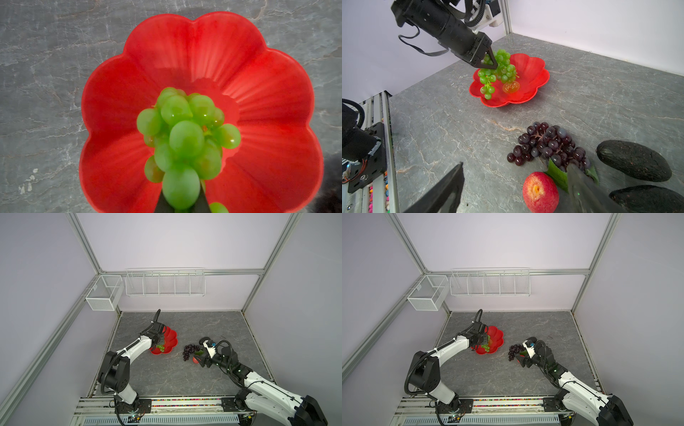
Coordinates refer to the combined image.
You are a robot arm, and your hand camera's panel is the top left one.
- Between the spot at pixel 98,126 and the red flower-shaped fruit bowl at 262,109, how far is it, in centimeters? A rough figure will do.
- Approximately 20 cm.
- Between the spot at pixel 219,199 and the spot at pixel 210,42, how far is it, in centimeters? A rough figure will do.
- Approximately 18 cm.
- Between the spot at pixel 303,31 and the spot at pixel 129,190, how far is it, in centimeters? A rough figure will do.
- Approximately 32 cm.
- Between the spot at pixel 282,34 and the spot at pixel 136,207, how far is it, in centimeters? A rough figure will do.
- Approximately 30 cm.
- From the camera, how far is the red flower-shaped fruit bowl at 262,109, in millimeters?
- It's roughly 161 mm from the lens.
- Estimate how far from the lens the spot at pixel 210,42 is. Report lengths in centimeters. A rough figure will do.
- That's 16 cm.
